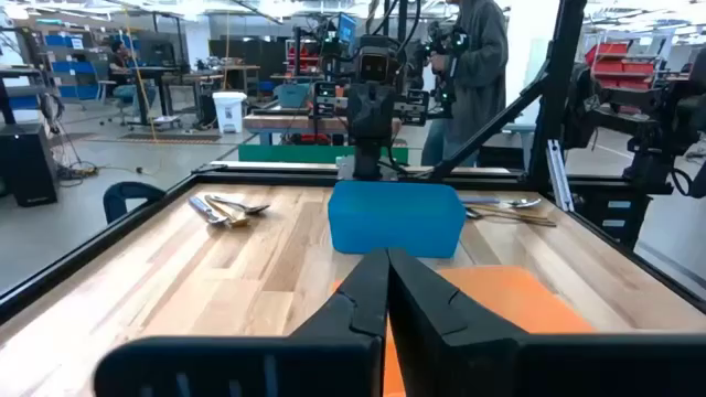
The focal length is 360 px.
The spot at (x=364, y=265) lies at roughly 0.091 m from the camera.
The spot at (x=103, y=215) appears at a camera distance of 2.746 m.
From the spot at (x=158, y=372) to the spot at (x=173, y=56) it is 5.822 m.
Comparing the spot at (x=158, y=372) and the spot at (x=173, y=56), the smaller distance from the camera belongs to the spot at (x=158, y=372).
